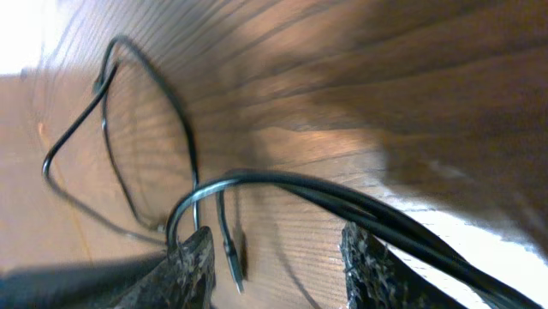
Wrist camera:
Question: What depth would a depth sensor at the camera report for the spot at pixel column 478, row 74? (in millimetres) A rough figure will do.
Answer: 80 millimeters from the camera.

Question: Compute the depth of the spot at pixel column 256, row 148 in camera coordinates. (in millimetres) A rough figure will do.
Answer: About 156 millimeters from the camera.

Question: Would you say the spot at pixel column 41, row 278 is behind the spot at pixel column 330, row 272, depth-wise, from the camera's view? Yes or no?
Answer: No

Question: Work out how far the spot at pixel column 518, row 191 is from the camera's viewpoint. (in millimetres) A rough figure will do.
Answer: The spot at pixel column 518, row 191 sits about 81 millimeters away.

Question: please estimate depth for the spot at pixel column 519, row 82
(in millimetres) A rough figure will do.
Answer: Estimated at 75 millimeters.

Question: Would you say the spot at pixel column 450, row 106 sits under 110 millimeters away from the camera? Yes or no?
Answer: Yes

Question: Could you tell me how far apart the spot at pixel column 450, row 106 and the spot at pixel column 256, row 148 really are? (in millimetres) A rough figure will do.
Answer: ~96 millimeters

